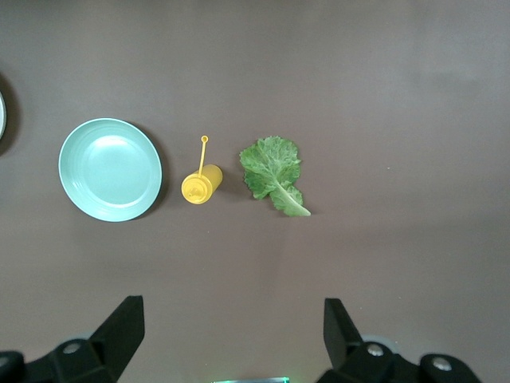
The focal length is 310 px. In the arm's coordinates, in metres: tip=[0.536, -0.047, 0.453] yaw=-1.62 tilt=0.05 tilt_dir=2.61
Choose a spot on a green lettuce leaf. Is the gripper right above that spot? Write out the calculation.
Green lettuce leaf: pixel (269, 161)
Where the gripper would land: (254, 186)
Error right in the picture: about 0.030 m
Error up in the picture: about 0.050 m
Picture right, in the arm's axes = (cos(yaw), sin(yaw)) = (cos(-1.62), sin(-1.62)) = (-0.049, -0.999)
Picture up, in the arm's axes = (-sin(yaw), cos(yaw)) = (0.999, -0.049)
Move = error right * picture right + error up * picture up = 0.030 * (-0.049, -0.999) + 0.050 * (0.999, -0.049) = (0.048, -0.032) m
Goal = tip + move = (0.536, -0.047) + (0.048, -0.032) = (0.584, -0.079) m
Distance to move = sqrt(0.048^2 + (-0.032)^2) = 0.058 m
Lined up (within 0.02 m)? 0.058 >= 0.02, so no
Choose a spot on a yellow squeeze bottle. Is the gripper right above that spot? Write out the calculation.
Yellow squeeze bottle: pixel (201, 183)
Where the gripper would land: (254, 186)
Error right in the picture: about -0.076 m
Error up in the picture: about 0.025 m
Picture right, in the arm's axes = (cos(yaw), sin(yaw)) = (cos(-1.62), sin(-1.62)) = (-0.049, -0.999)
Picture up, in the arm's axes = (-sin(yaw), cos(yaw)) = (0.999, -0.049)
Move = error right * picture right + error up * picture up = -0.076 * (-0.049, -0.999) + 0.025 * (0.999, -0.049) = (0.029, 0.075) m
Goal = tip + move = (0.536, -0.047) + (0.029, 0.075) = (0.565, 0.028) m
Distance to move = sqrt(0.029^2 + 0.075^2) = 0.080 m
Lined up (within 0.02 m)? 0.080 >= 0.02, so no
